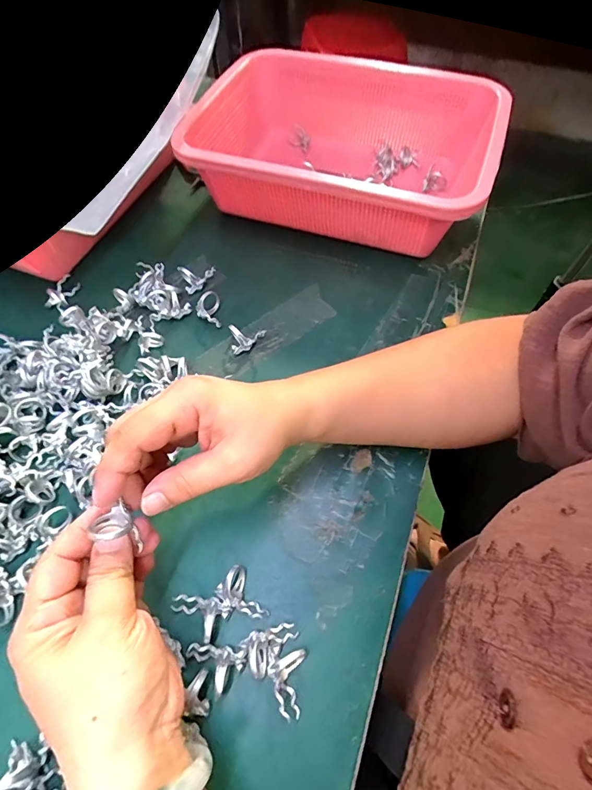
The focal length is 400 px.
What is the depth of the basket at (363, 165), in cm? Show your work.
Edge pixels: (186, 114), (494, 183)
Real size ≈ 33.0 cm
Apparent size = sqrt((494 - 186)^2 + (183 - 114)^2) = 316 px
Depth = focal length * real size / apparent size = 400 * 33.0 / 316 = 41.8 cm
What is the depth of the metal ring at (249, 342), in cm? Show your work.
Edge pixels: (229, 331), (266, 331)
Real size ≈ 3.3 cm
Apparent size = 266 - 229 = 37 px
Depth = focal length * real size / apparent size = 400 * 3.3 / 37 = 35.7 cm
